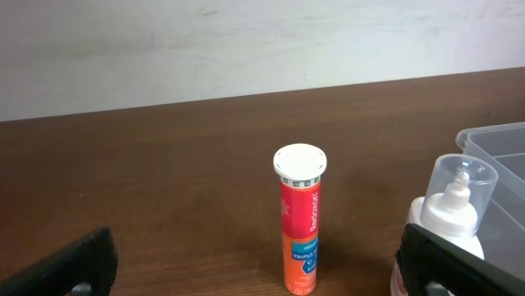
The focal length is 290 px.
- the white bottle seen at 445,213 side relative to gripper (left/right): Right
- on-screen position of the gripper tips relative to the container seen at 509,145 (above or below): Below
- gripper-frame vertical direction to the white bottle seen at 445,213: Down
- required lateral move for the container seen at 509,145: Right
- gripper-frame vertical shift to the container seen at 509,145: 5.1 centimeters down
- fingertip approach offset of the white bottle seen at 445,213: 7.6 centimeters
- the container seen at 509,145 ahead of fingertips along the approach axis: 16.6 centimeters
